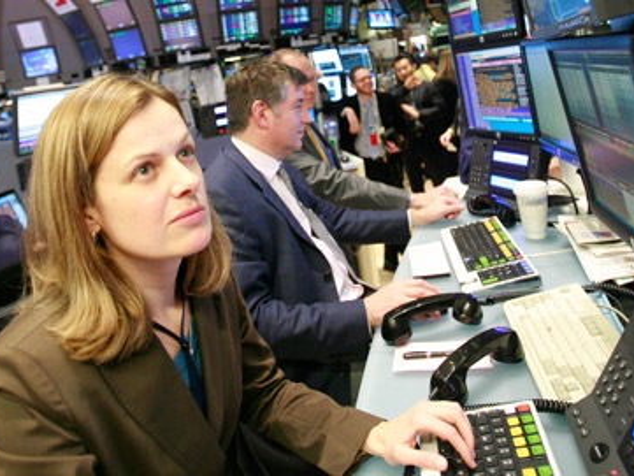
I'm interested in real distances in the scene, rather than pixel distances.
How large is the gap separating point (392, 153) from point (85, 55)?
3.58 m

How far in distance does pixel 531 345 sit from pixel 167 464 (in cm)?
67

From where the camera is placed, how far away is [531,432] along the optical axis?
32.9 inches

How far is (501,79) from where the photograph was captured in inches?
80.7

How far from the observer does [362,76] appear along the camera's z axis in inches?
222

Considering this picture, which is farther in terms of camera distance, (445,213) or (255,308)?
(445,213)

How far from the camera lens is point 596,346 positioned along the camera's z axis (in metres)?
1.02

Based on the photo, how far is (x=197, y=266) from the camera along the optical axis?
3.86 ft

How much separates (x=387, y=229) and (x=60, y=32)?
20.3 feet

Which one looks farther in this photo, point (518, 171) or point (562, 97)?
point (518, 171)

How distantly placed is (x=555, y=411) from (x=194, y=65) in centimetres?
545

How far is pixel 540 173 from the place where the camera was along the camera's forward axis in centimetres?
200

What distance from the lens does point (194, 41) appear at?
6686 millimetres

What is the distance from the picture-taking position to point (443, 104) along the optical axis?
5.16m

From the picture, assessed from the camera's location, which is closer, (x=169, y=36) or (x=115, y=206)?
(x=115, y=206)

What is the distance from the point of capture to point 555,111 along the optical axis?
1637 mm

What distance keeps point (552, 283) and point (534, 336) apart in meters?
0.33

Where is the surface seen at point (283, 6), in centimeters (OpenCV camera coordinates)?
(-37, -261, 680)

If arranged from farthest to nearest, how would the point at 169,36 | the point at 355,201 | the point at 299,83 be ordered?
1. the point at 169,36
2. the point at 355,201
3. the point at 299,83

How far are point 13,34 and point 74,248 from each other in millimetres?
6875

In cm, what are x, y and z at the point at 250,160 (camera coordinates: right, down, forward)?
(-22, -26, 202)

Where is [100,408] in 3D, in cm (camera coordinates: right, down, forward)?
(-32, 25, 91)

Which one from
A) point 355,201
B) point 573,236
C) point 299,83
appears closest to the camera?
point 573,236
